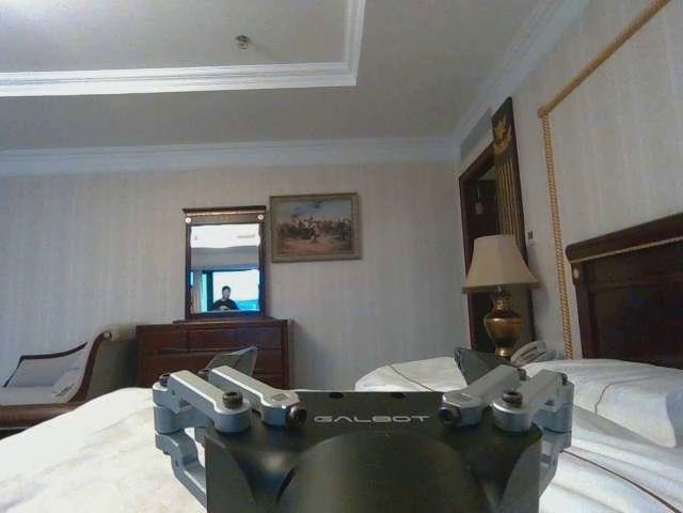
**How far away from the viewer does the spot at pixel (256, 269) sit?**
3.67 meters

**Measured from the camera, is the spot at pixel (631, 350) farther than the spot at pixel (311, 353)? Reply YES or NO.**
NO

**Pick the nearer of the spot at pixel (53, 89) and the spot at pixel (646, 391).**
the spot at pixel (646, 391)

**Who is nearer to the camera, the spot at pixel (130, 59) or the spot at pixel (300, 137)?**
the spot at pixel (130, 59)

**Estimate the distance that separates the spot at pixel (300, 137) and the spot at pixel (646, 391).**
3.22 meters

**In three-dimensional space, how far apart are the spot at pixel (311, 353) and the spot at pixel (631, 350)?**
2.46 meters

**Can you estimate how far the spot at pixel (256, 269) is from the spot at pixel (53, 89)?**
1.95 meters

